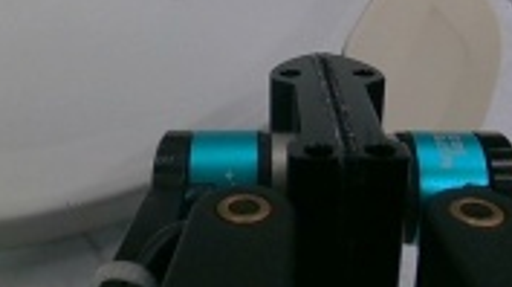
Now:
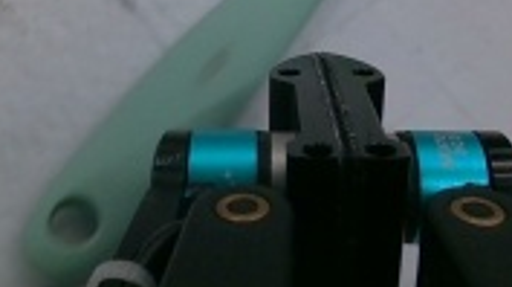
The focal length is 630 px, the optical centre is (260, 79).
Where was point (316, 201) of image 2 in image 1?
on the gripper
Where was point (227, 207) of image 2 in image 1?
on the gripper
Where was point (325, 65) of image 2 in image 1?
on the gripper
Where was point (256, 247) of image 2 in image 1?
on the gripper
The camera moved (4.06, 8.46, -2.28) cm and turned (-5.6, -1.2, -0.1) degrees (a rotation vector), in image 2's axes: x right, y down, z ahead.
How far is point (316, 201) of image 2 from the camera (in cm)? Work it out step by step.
Same point in image 1: it moves with the camera, so can't triangulate
Depth ≈ 7.3 cm
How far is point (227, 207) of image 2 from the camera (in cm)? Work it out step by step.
Same point in image 1: it moves with the camera, so can't triangulate
Depth ≈ 6.8 cm
